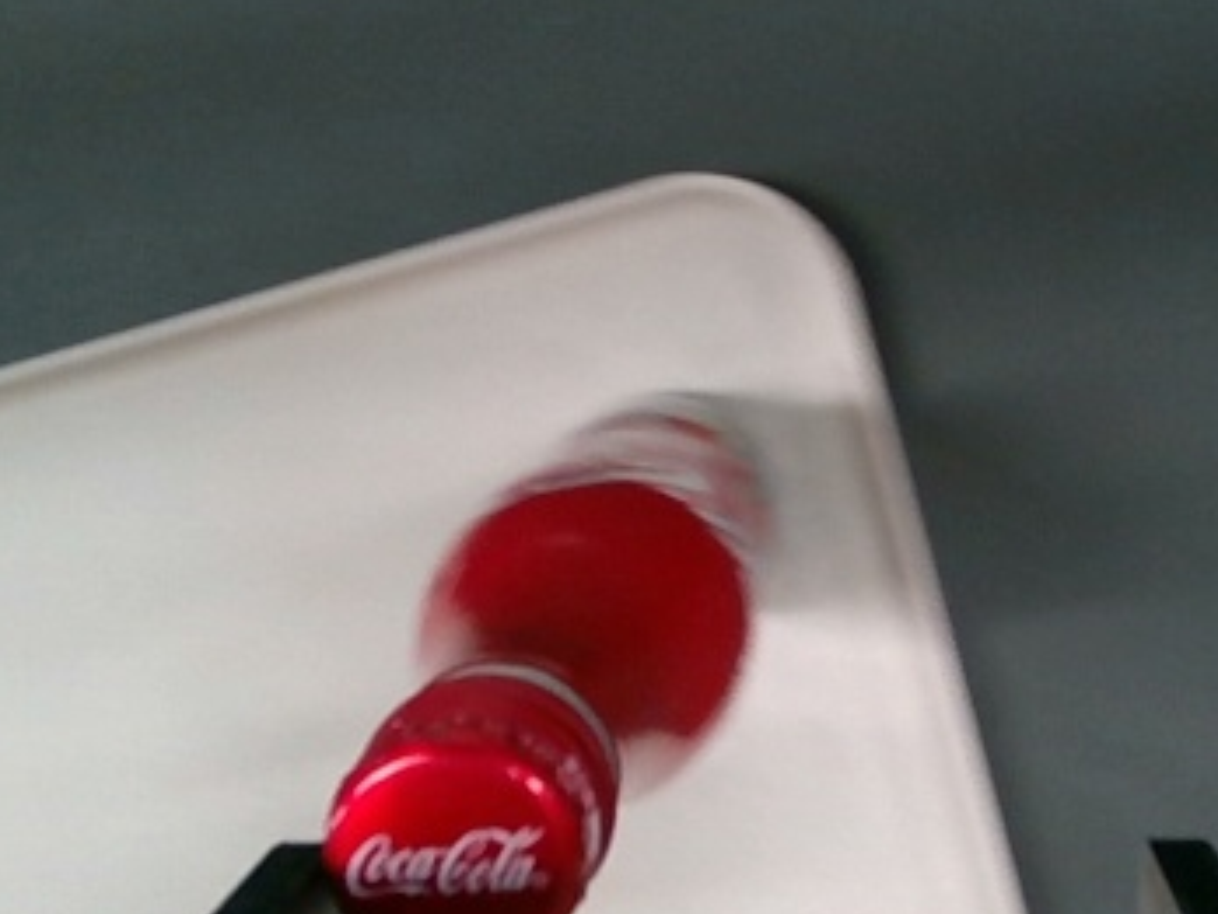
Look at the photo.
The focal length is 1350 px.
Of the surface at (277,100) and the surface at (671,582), the surface at (671,582) is higher.
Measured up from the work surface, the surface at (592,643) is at 13.9 centimetres.
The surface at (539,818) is 18.3 centimetres above the work surface.
